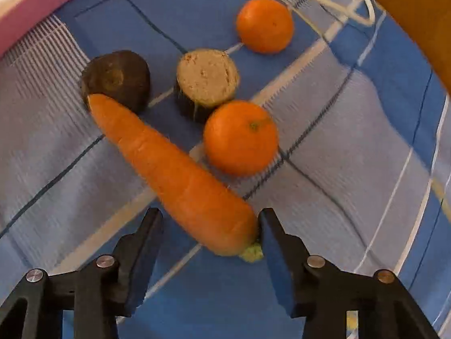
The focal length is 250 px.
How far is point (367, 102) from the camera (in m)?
0.166
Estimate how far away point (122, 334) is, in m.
0.093
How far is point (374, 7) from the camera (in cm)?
21.0
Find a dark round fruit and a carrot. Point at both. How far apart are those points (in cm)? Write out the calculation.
Dark round fruit: at (119, 74), depth ~ 11.6 cm
Carrot: at (218, 218), depth ~ 9.6 cm
Gap across the image ~ 8.2 cm
Depth gap = 11.6 - 9.6 = 2.0 cm
Distance = sqrt(gap across the image**2 + depth gap**2) = sqrt(8.2**2 + 2.0**2) = 8.4 cm
